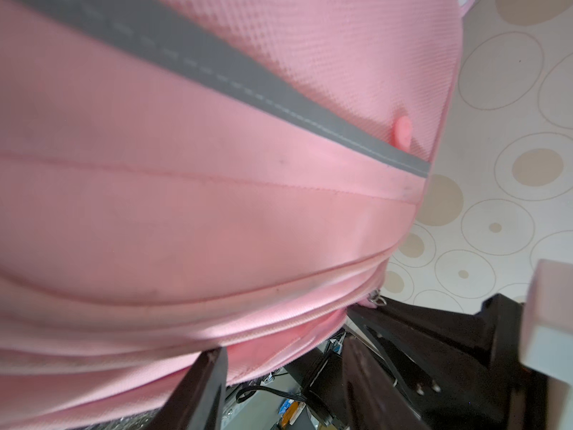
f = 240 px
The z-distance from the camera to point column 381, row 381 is 7.0 cm.
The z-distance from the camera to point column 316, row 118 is 6.7 cm.
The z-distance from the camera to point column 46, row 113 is 4.2 cm.
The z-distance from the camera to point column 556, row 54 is 35.2 cm.
